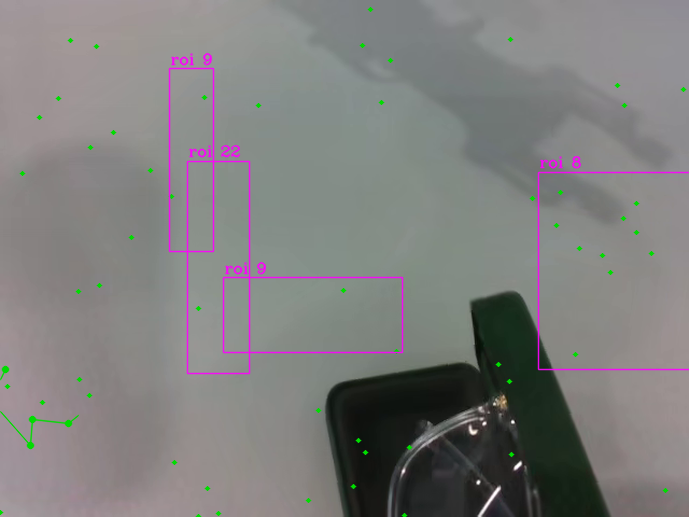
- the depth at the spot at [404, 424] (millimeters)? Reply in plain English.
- About 258 mm.
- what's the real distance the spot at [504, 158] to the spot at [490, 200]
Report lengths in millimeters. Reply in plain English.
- About 32 mm, straight-line.
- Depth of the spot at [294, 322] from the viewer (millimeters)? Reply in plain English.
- Depth: 293 mm.
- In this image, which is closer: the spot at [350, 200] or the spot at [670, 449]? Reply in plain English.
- That would be the spot at [670, 449].
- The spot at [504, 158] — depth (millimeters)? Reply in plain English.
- Its depth is about 360 mm.
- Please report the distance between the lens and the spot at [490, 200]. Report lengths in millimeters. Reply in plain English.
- 344 mm.
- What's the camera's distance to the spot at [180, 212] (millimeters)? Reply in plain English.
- Maybe 316 mm.
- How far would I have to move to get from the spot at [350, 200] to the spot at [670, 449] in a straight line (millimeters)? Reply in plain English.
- Approximately 184 mm.
